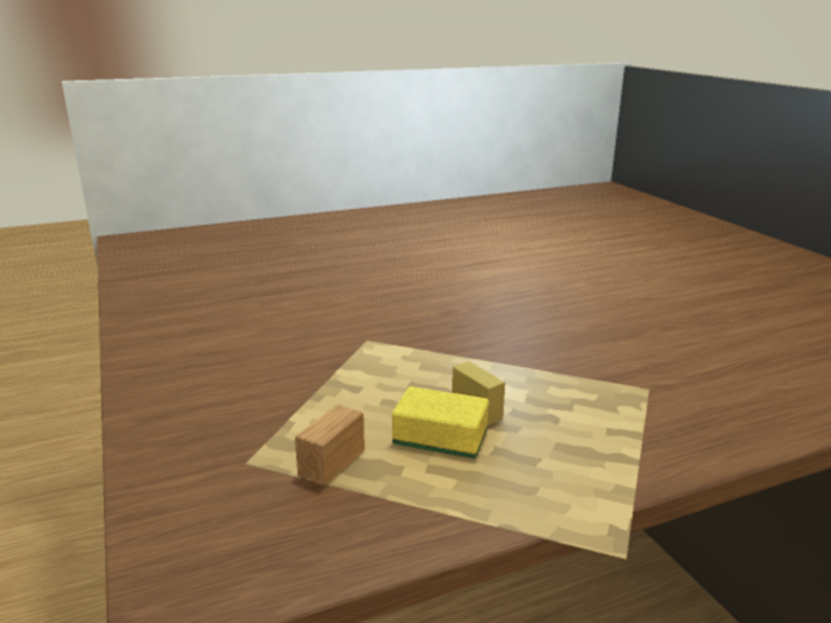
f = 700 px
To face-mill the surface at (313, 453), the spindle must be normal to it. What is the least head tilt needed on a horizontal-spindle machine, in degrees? Around 0°.
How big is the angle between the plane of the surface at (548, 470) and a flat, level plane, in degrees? Around 0°.
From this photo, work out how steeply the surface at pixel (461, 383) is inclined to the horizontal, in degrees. Around 90°.
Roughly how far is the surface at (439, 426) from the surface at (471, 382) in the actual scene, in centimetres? Around 8 cm.
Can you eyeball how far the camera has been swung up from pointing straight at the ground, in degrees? Around 66°.
